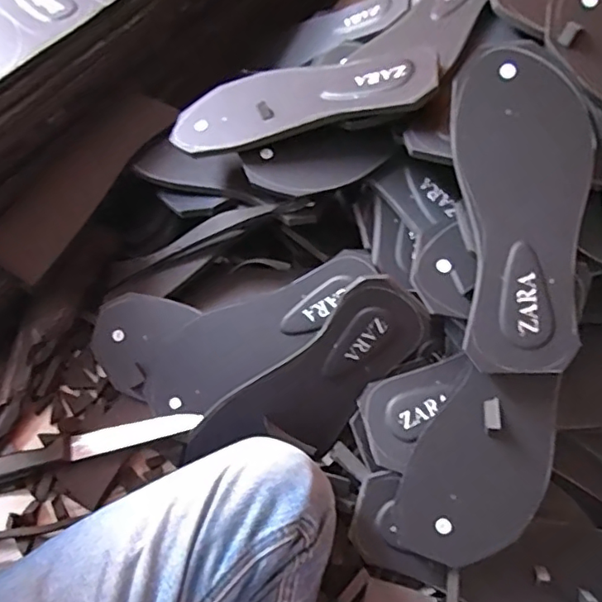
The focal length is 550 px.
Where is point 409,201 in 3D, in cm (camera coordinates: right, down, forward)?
(9.9, -9.0, 50.0)

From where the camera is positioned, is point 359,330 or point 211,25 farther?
point 211,25

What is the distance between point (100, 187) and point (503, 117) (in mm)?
389

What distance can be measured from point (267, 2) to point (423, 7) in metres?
0.304

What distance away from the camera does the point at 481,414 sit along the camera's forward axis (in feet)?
1.423

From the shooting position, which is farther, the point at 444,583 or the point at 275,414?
the point at 275,414

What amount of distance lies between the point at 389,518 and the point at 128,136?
455 mm

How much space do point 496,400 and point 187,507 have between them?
24.9 centimetres

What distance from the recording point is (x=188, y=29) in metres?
0.663

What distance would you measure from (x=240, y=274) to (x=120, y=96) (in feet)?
0.769

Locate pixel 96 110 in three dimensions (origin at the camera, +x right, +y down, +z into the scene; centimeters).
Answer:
(-21.5, -20.1, 58.6)

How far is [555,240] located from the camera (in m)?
0.419

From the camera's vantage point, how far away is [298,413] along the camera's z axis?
50.0 cm

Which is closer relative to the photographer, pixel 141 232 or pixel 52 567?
pixel 52 567

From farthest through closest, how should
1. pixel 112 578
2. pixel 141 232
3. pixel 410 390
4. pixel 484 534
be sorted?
pixel 141 232 > pixel 410 390 > pixel 484 534 > pixel 112 578

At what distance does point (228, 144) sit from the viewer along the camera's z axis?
50.1 cm

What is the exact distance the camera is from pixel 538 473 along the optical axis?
0.423 meters

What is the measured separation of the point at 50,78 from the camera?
53.4 cm

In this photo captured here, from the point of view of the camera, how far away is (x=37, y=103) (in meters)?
0.528

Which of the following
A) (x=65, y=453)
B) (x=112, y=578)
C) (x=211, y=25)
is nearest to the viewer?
(x=112, y=578)

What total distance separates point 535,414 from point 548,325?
0.236 ft

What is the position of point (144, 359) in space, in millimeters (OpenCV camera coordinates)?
(-154, 57, 547)

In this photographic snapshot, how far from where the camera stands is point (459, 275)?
45.4 cm
